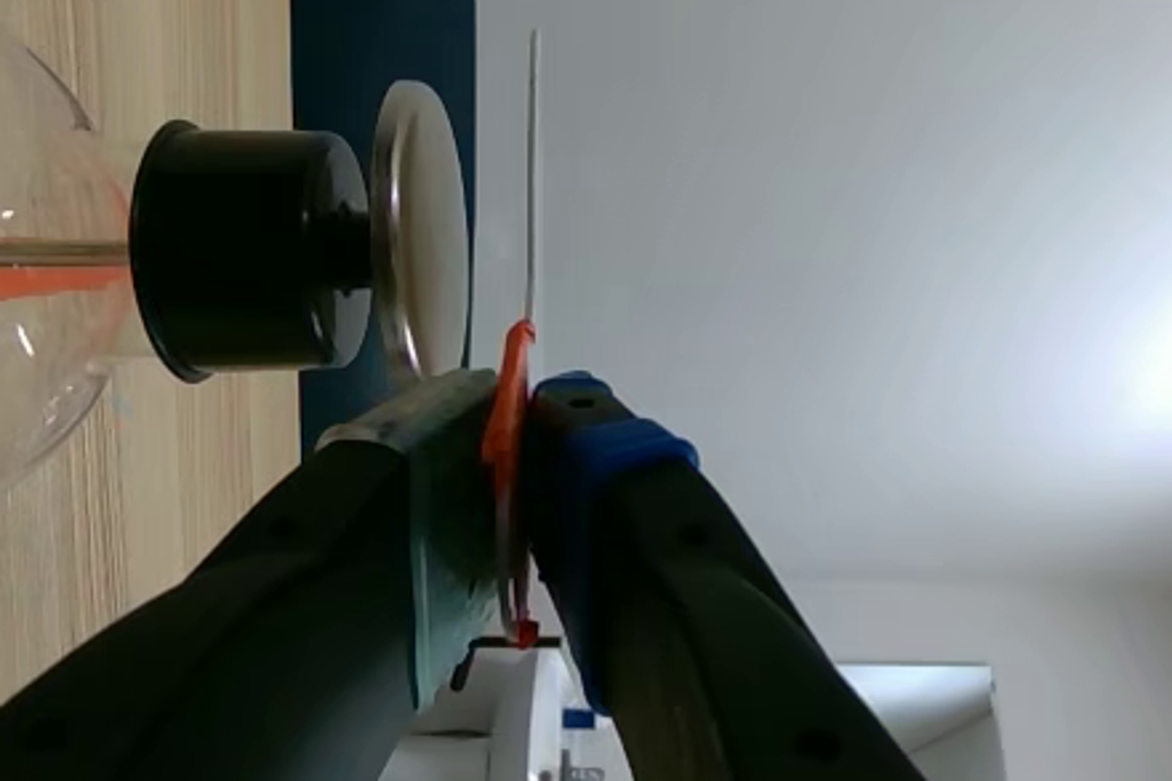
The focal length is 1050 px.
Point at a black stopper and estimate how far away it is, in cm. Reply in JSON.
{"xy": [249, 225], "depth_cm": 14.6}
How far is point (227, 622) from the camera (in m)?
0.075
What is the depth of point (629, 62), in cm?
122.3
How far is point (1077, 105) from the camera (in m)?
1.250
